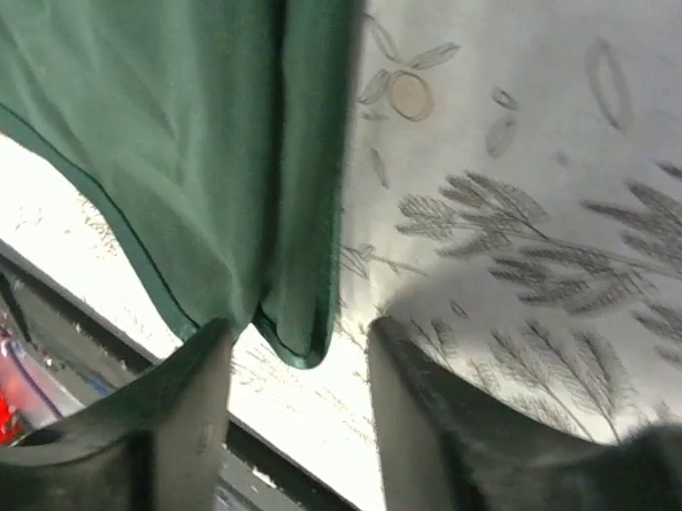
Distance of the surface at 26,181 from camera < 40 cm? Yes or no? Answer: Yes.
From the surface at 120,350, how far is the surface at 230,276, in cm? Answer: About 19.3 cm.
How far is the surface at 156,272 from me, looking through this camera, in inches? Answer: About 8.1 in.
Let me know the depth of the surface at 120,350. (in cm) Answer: About 32.8 cm.
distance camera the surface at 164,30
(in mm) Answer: About 134 mm.
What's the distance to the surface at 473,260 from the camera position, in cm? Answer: About 12.0 cm.
